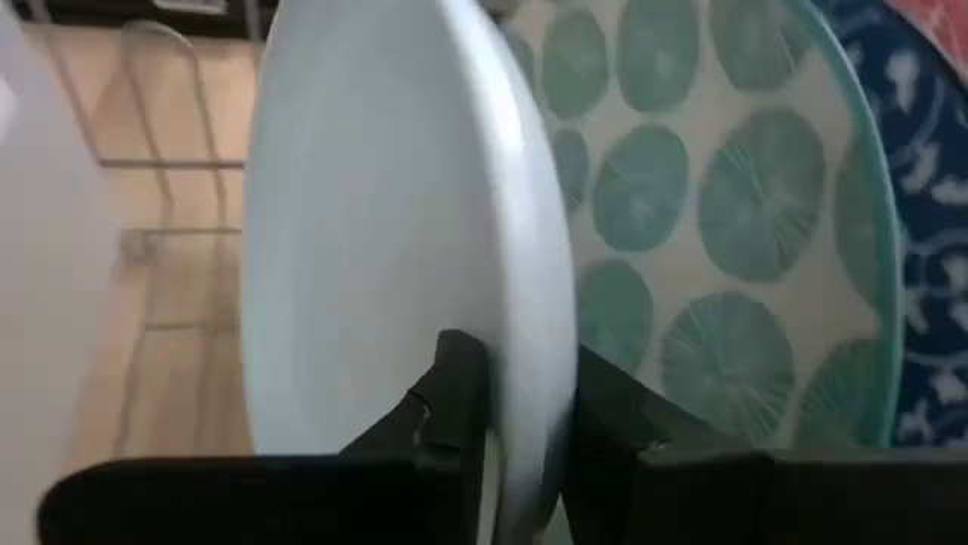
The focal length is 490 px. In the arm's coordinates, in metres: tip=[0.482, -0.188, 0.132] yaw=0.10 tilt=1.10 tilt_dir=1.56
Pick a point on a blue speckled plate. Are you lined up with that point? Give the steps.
Blue speckled plate: at (711, 123)
Going straight down, the gripper lands at: (528, 353)
Error right in the image: about 0.034 m
Error up in the image: about 0.041 m
Image right, in the arm's axes = (cos(yaw), sin(yaw)) = (cos(0.10), sin(0.10)) = (0.995, 0.100)
Image up, in the arm's axes = (-sin(yaw), cos(yaw)) = (-0.100, 0.995)
Move = error right * image right + error up * image up = 0.034 * (0.995, 0.100) + 0.041 * (-0.100, 0.995) = (0.030, 0.044) m
New position = tip + move = (0.482, -0.188) + (0.030, 0.044) = (0.512, -0.144) m
Distance to move = sqrt(0.030^2 + 0.044^2) = 0.053 m
Lined up (within 0.02 m)? 0.053 >= 0.02, so no
